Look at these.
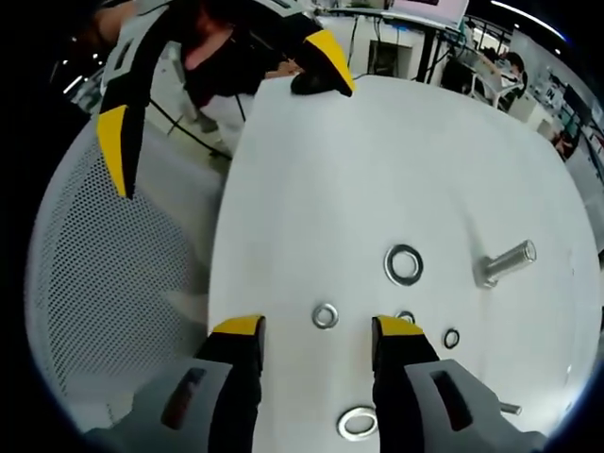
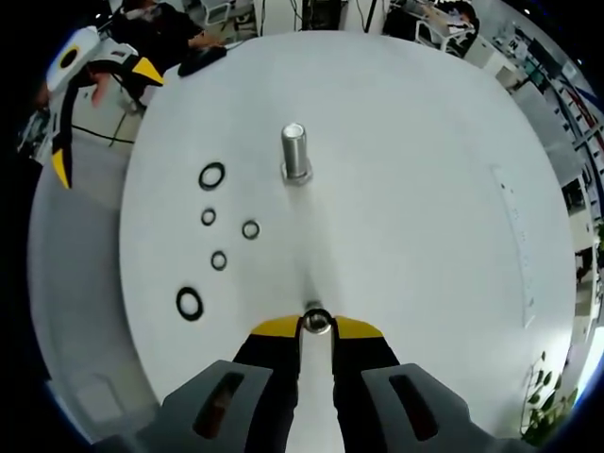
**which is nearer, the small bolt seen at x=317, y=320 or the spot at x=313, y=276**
small bolt seen at x=317, y=320

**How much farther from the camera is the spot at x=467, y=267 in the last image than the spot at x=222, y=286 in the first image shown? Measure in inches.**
1.3

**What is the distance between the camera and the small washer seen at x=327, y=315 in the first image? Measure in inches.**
5.2

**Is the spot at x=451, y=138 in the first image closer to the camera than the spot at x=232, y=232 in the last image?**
no

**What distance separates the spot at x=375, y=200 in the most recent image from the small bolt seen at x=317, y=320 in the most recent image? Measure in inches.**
5.1

